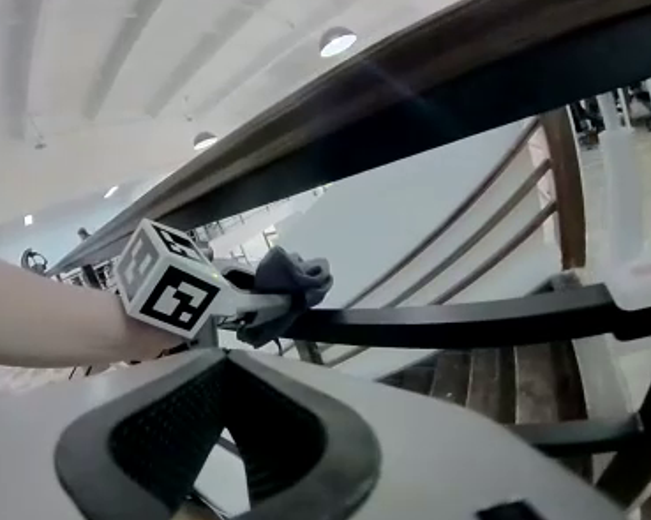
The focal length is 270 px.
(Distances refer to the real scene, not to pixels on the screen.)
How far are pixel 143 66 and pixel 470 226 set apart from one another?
4637 mm

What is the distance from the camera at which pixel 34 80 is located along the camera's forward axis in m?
1.601

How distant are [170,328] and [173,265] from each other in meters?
0.064

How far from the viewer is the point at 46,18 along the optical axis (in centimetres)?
102.5

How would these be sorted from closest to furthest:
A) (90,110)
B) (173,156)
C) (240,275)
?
(240,275)
(90,110)
(173,156)

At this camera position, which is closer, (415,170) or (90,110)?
(415,170)

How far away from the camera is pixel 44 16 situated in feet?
3.248

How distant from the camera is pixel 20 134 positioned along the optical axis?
84.82 inches

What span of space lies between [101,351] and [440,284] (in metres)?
1.899

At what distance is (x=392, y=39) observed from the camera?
0.141m

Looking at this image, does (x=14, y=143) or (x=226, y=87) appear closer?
(x=14, y=143)

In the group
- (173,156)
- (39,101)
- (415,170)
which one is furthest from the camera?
(173,156)

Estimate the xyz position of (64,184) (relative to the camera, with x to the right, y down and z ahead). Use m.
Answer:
(-4.290, -1.205, 2.930)

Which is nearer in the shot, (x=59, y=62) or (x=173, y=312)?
(x=173, y=312)

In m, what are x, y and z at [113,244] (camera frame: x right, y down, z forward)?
(-0.444, -0.023, 0.449)

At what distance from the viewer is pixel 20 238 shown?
9.146 ft

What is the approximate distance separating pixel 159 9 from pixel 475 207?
12.888 feet

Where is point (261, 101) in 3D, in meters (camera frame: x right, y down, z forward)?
(-1.204, -3.442, 5.074)

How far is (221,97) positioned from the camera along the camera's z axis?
4.574 meters

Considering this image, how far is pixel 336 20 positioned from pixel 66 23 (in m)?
4.280

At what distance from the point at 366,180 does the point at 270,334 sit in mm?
1497

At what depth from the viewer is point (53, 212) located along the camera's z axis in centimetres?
322.2

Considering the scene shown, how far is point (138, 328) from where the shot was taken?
19.4 centimetres
